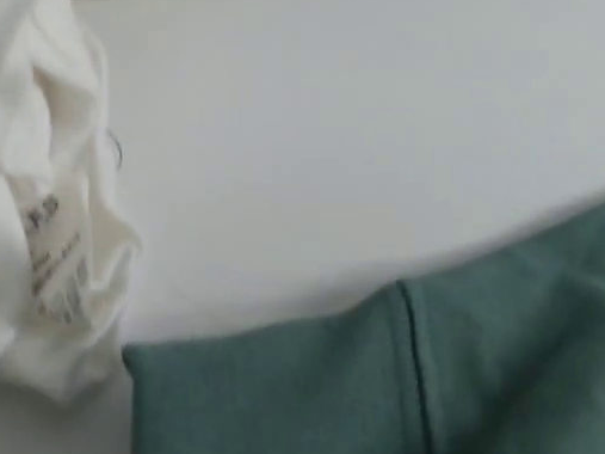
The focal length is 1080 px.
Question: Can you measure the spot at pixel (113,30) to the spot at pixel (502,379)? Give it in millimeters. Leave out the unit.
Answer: 114

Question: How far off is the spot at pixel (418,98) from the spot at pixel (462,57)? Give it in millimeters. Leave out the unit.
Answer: 16

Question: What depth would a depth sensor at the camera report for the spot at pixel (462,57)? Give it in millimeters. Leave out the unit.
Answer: 249

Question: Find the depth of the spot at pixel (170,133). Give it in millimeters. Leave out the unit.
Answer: 230

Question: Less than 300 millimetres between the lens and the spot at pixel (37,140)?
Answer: yes

